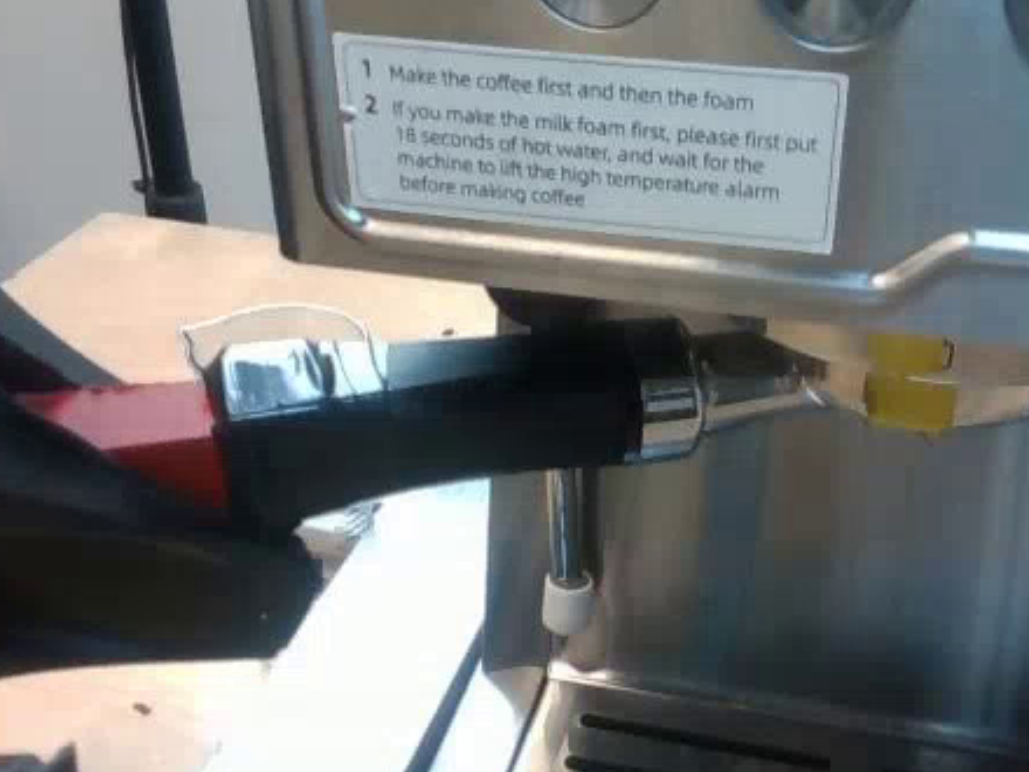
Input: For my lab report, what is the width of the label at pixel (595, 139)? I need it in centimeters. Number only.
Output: 2.4
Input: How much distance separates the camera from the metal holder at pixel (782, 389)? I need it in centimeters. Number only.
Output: 26.2
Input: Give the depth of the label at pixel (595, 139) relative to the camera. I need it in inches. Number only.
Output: 7.6
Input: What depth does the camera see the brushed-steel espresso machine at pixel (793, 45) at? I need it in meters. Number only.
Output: 0.182
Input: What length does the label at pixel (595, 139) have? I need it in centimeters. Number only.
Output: 6.9
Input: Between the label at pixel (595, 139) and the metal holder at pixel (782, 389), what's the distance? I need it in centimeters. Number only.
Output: 8.1
